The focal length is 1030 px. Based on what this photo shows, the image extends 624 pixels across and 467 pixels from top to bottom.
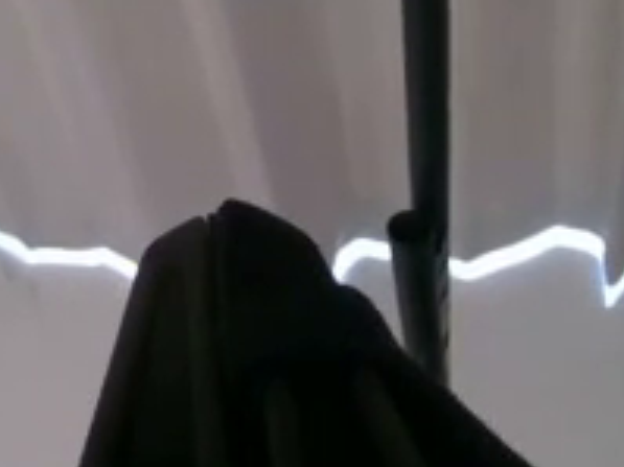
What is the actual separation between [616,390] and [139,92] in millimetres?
693

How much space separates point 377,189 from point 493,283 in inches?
7.79

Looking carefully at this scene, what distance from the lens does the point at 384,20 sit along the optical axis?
3.996 ft

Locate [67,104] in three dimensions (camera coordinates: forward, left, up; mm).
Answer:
(1372, 336, 175)

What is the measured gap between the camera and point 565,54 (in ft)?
4.171

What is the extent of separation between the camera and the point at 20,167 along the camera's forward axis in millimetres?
1474

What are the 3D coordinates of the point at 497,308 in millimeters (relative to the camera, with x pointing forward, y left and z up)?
(1392, -231, -101)

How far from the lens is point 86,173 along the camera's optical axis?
1.452 meters

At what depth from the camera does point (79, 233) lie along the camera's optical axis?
5.055ft

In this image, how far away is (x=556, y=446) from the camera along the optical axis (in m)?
1.261

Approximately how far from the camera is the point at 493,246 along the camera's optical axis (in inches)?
57.34

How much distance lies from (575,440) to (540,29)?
1.575 feet

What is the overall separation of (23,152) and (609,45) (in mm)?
784

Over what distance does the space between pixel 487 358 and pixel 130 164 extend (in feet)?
1.752

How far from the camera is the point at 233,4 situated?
1190 mm

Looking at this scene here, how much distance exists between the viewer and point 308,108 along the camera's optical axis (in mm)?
1323

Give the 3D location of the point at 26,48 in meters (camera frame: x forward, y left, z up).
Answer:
(1.341, 0.384, 0.248)

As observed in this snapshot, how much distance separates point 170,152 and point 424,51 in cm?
96.8

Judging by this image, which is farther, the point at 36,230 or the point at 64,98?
the point at 36,230
